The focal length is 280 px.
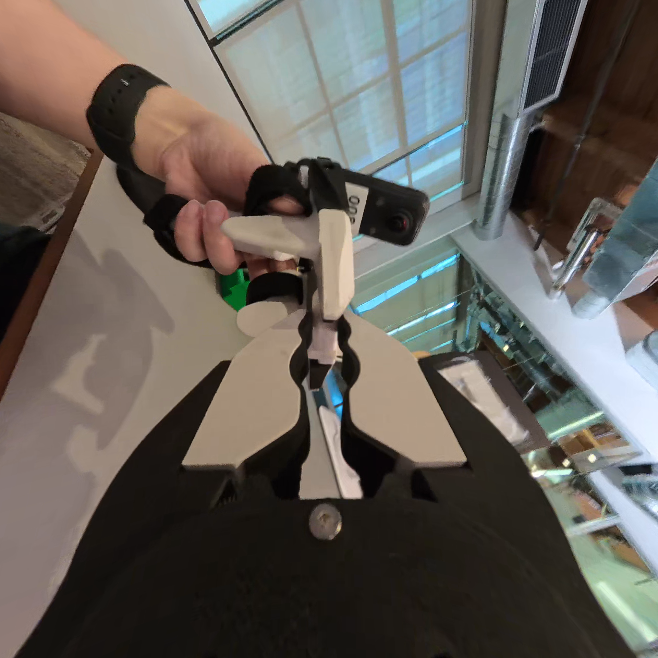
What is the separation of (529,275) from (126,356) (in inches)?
147.46

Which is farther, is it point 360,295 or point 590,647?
point 360,295

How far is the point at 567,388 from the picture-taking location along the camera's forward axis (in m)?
3.713

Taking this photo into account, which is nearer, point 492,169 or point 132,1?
point 132,1

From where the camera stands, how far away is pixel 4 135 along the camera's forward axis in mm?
1039

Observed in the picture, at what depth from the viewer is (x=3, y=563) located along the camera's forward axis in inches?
5.61

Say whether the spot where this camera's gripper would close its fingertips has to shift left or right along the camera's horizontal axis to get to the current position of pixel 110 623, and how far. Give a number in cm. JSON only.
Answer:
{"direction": "left", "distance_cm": 3.0}

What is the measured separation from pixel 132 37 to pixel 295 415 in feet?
9.569

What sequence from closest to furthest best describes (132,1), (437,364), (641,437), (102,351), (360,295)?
1. (102,351)
2. (437,364)
3. (132,1)
4. (641,437)
5. (360,295)

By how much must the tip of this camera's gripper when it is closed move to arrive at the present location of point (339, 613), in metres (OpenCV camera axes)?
(0.003, 0.048, -0.105)

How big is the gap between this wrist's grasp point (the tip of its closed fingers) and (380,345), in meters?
0.049

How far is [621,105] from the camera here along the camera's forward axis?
2.190m

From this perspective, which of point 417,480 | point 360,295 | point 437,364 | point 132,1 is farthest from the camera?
point 360,295

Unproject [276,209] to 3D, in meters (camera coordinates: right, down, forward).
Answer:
(-0.028, -0.062, 0.144)

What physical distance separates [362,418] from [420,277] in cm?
519.0

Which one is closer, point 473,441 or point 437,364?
point 473,441

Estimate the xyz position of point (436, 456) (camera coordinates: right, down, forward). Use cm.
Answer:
(2.5, 3.0, 6.5)

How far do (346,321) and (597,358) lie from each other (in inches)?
133.64

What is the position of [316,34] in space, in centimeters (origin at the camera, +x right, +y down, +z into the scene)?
(-9.7, -228.0, 213.7)

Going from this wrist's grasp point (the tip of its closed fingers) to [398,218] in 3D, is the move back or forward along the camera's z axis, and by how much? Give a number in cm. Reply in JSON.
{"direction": "forward", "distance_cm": 7.3}

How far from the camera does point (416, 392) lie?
0.082 m

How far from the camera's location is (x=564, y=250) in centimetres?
305.5

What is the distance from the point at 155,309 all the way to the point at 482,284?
4.555 metres

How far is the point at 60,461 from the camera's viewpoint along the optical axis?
182mm

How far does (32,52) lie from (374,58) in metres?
3.104

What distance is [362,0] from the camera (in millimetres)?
2067

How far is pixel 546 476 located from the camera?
4.277 metres
